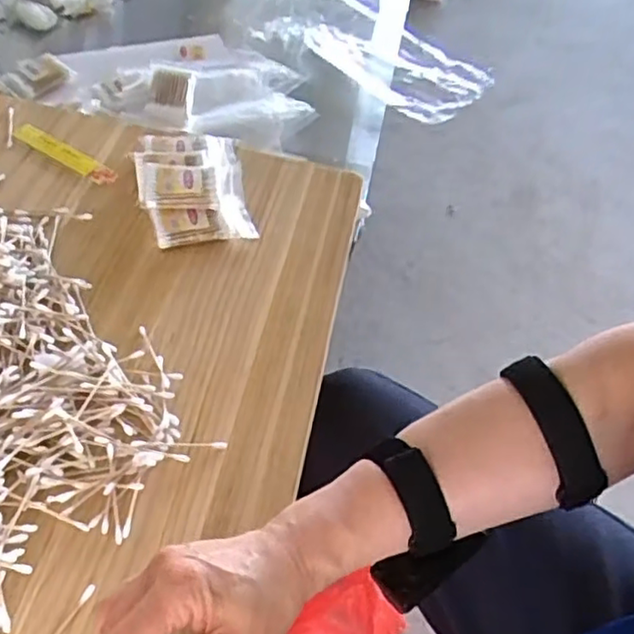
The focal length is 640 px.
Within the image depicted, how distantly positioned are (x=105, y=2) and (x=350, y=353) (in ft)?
2.516

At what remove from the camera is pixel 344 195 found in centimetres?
76.1

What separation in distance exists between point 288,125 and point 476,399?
2.069ft

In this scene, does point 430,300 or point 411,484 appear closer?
point 411,484

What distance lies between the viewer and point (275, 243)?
682mm

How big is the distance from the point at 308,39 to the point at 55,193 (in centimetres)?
58.6

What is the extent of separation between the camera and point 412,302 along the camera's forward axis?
1.453 meters

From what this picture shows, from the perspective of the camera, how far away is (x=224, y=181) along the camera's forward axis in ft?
2.301

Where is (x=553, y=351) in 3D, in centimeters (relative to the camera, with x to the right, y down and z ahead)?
(51.3, 7.9, 144.5)

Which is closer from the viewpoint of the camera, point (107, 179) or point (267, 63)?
point (107, 179)

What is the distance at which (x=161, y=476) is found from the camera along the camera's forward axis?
0.476 meters

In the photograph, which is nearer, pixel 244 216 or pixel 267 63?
pixel 244 216

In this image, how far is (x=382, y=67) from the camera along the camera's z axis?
3.508 feet

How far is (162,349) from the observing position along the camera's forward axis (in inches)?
22.05

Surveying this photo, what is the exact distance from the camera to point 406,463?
36.6 cm

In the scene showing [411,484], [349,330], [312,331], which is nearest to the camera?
[411,484]

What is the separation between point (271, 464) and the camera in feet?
1.654

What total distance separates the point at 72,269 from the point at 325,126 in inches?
18.56

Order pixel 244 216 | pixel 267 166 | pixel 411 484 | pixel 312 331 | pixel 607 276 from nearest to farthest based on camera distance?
pixel 411 484 < pixel 312 331 < pixel 244 216 < pixel 267 166 < pixel 607 276

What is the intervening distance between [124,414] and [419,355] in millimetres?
938

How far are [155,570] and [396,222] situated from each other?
1309mm

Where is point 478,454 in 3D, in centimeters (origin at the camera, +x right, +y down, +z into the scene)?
(9.1, 7.9, 36.6)

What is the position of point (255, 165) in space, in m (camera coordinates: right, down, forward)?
(-0.075, -0.178, 0.761)
